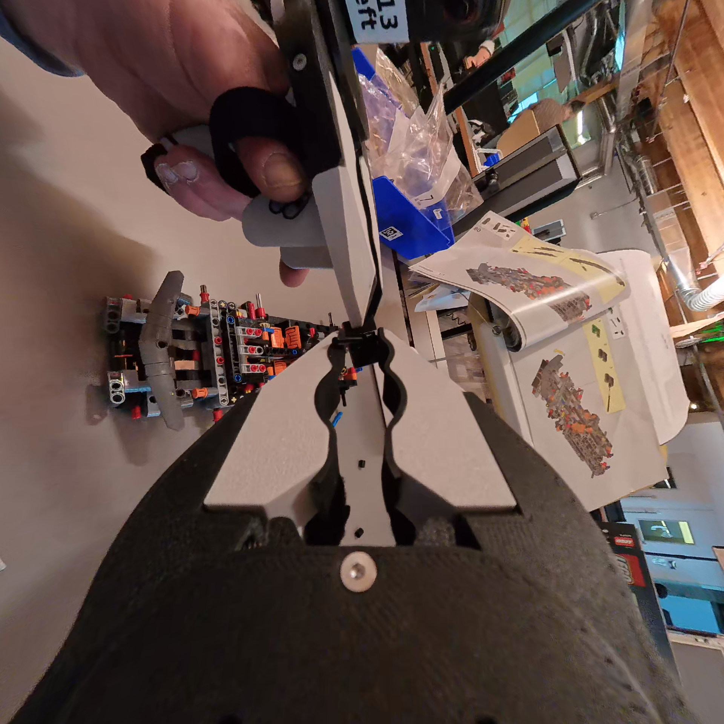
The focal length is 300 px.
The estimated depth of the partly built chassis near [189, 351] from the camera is 24.4 cm.
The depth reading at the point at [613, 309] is 42.1 cm.
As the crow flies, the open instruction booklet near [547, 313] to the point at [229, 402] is 35.3 cm.
